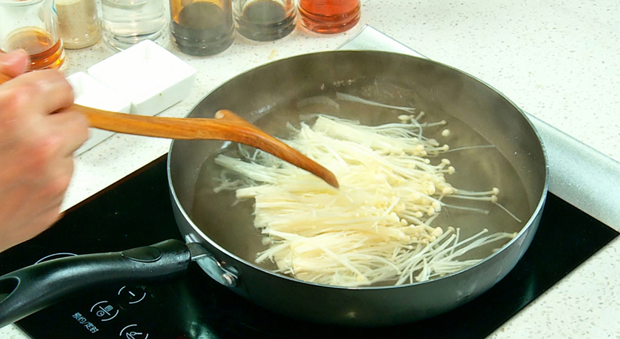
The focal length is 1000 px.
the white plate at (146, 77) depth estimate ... 33.3 inches
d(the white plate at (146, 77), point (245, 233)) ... 7.3 inches
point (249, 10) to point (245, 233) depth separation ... 6.9 inches
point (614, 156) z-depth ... 31.9 inches
